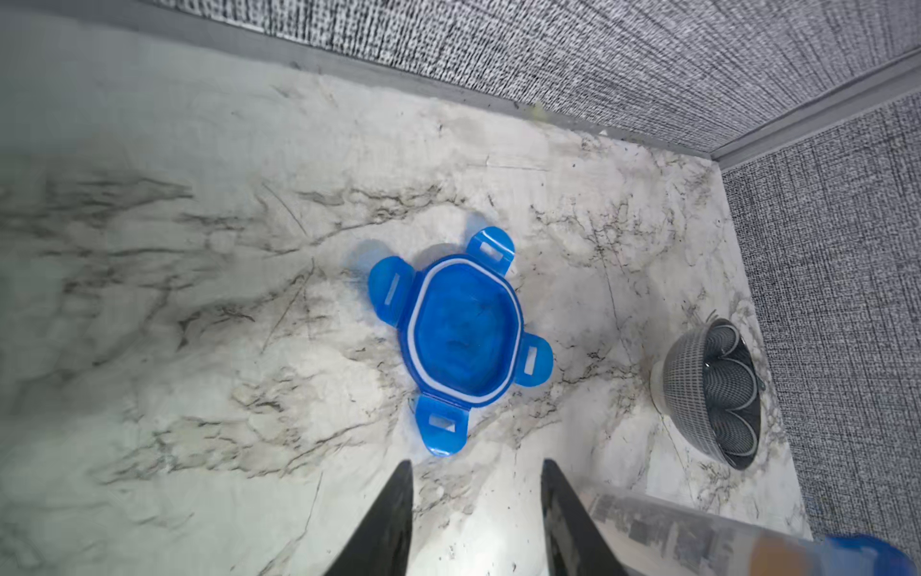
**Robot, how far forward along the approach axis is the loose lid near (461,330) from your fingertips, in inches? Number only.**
3.9

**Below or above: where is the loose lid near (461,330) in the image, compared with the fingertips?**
above

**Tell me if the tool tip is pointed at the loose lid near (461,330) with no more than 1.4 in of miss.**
yes

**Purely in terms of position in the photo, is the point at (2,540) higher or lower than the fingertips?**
lower

